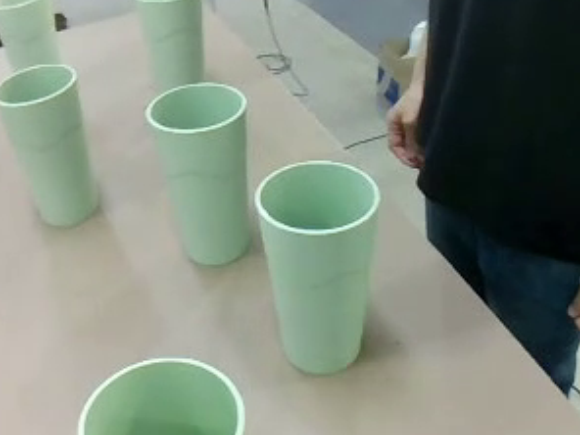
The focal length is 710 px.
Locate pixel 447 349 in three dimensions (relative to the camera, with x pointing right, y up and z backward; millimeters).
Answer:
(137, -113, -591)

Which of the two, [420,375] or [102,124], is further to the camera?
[102,124]

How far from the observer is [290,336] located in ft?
1.84

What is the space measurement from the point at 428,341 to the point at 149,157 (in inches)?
16.96

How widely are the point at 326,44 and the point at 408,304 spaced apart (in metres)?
2.82

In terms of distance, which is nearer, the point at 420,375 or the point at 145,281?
the point at 420,375

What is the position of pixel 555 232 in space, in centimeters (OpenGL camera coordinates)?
(29.0, -1.3, -73.3)

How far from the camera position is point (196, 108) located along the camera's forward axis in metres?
0.65

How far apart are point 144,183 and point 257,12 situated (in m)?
3.00

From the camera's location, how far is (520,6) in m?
0.64

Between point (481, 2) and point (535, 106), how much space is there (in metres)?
0.12

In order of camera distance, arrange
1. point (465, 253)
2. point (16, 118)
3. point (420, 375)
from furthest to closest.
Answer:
1. point (465, 253)
2. point (16, 118)
3. point (420, 375)

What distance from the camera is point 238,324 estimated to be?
0.63 meters

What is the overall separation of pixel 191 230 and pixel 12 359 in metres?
0.21

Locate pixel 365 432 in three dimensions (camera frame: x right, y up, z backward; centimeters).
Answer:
(5.9, -16.6, -52.8)

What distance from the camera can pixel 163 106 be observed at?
0.64m

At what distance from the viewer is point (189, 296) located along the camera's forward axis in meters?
0.66

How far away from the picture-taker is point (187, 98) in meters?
0.65

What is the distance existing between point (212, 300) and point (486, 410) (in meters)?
0.27

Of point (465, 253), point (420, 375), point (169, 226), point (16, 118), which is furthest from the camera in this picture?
point (465, 253)

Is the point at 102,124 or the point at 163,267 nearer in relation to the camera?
the point at 163,267

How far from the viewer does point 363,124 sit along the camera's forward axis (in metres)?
2.70

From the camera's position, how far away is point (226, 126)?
59.1 centimetres
